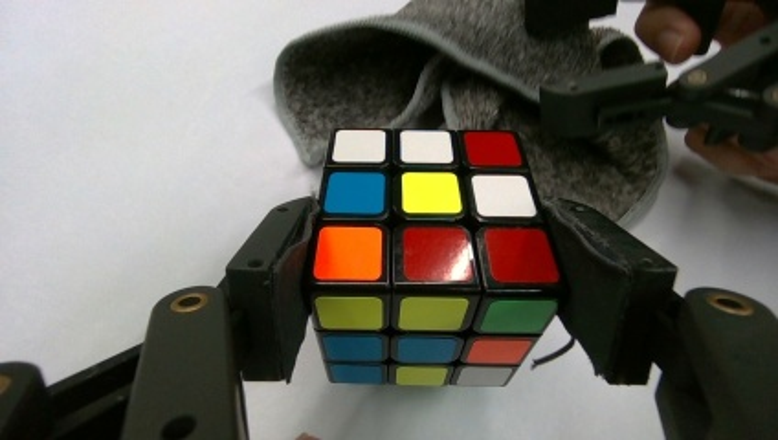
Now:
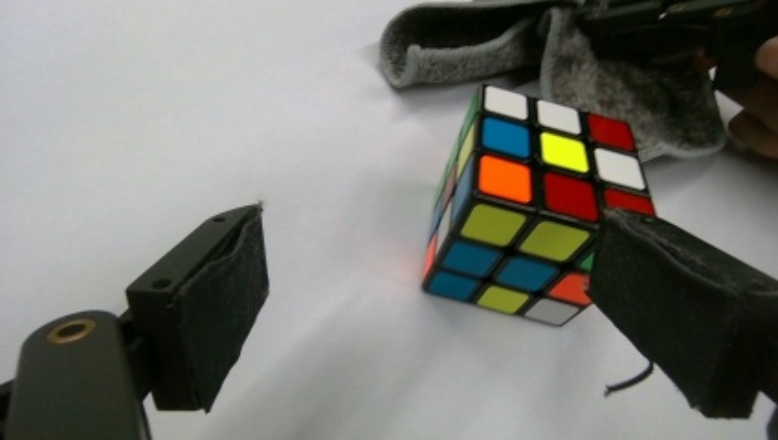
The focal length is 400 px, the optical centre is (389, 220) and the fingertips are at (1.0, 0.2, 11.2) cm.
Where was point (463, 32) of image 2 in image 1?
[373, 64]
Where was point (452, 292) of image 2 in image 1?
[362, 378]
